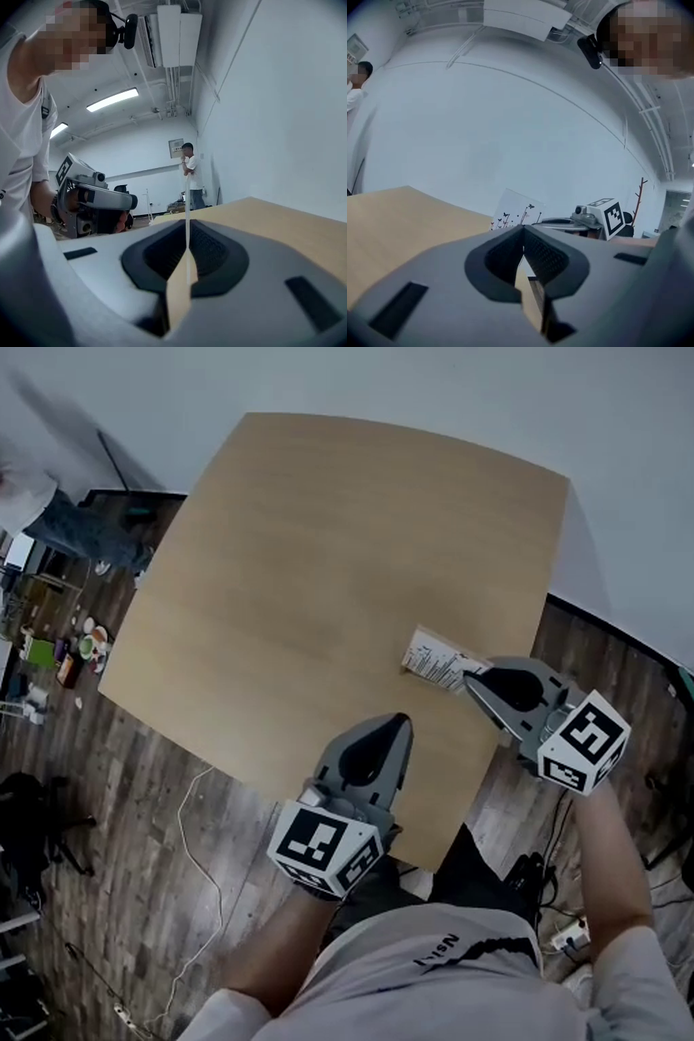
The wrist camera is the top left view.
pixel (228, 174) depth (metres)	1.35
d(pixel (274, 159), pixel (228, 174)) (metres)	0.86
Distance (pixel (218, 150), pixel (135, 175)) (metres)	2.50
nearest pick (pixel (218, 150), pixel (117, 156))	pixel (218, 150)
